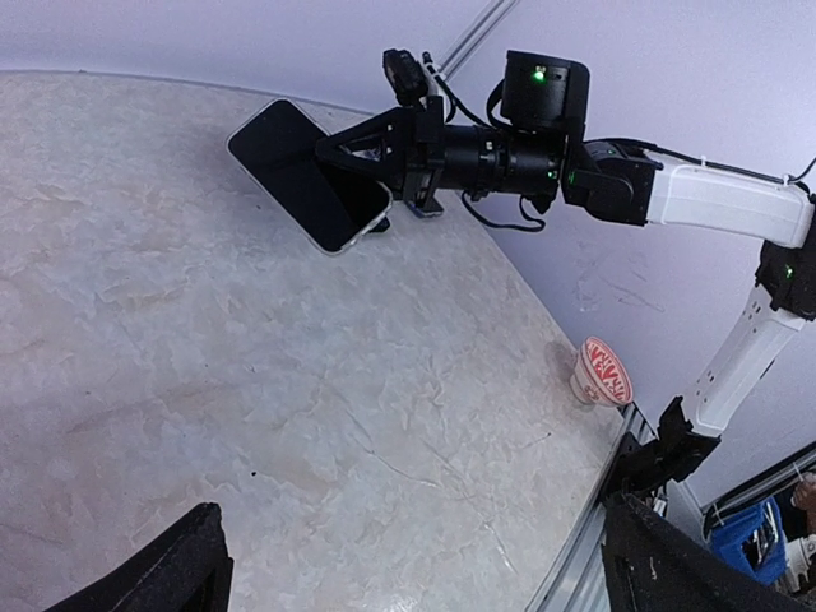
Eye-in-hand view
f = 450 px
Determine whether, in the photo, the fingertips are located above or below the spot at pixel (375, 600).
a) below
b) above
b
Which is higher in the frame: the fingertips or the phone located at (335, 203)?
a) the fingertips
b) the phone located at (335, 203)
b
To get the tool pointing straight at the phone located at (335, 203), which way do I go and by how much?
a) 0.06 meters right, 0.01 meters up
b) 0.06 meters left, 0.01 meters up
b
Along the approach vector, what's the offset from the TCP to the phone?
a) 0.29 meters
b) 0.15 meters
a
